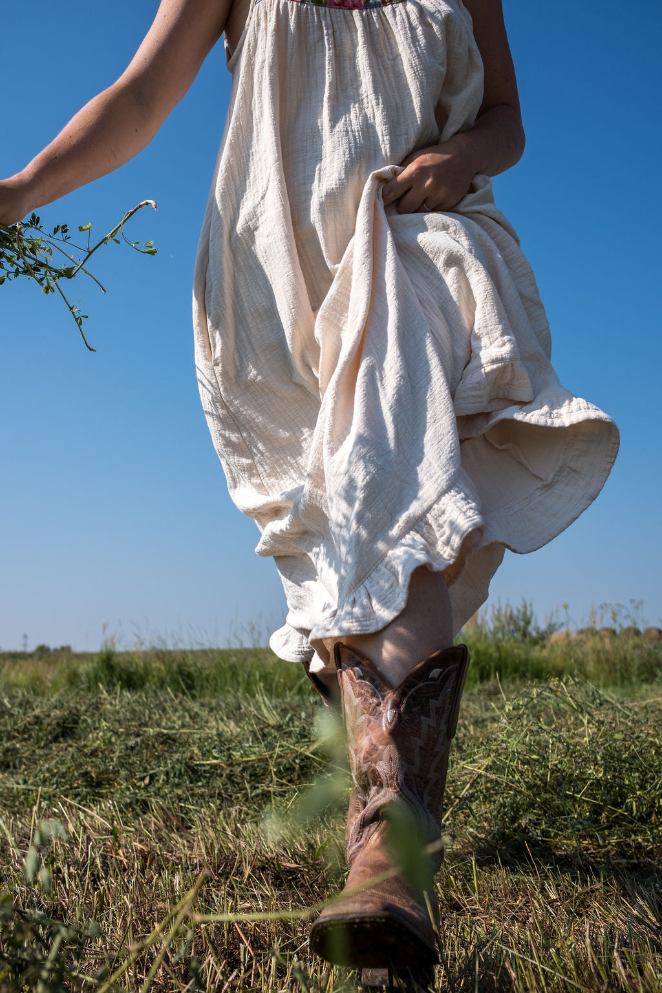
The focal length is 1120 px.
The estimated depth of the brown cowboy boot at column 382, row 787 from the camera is 1.08 metres.
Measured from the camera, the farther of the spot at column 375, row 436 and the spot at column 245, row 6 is the spot at column 245, row 6.
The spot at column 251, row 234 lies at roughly 1.41 metres from the camera.
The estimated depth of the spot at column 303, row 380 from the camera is 1.38 metres.
